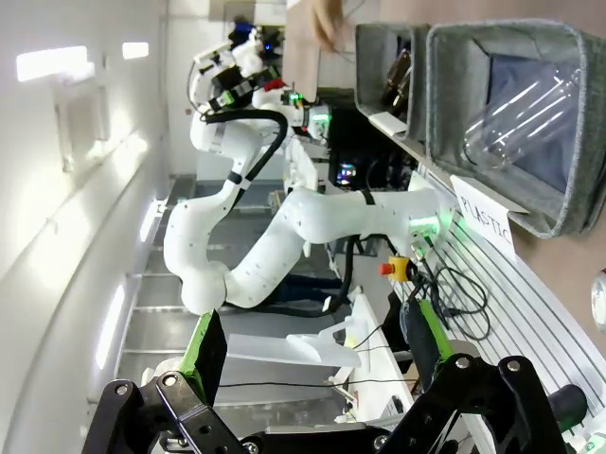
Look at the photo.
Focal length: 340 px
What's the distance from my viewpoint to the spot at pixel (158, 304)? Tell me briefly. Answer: Looking through the camera, the spot at pixel (158, 304) is about 390.6 centimeters away.
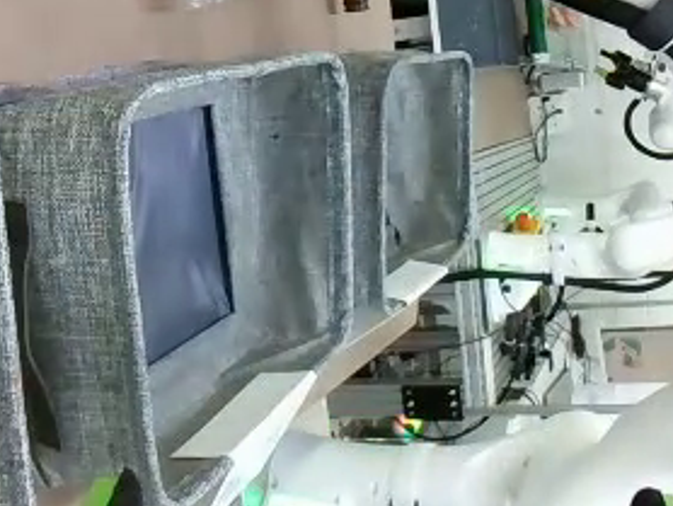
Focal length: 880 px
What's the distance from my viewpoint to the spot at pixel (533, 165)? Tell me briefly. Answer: Looking through the camera, the spot at pixel (533, 165) is about 274.4 centimeters away.
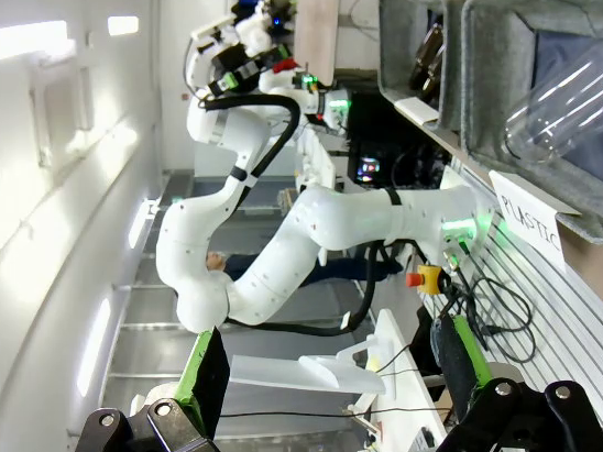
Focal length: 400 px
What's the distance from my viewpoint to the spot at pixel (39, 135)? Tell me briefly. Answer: Looking through the camera, the spot at pixel (39, 135) is about 259.3 centimeters away.
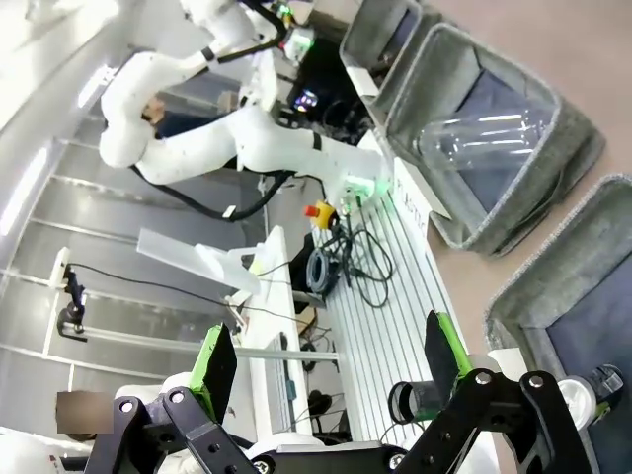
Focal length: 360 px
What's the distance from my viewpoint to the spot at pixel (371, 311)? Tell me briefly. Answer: Looking through the camera, the spot at pixel (371, 311) is about 89.1 centimeters away.
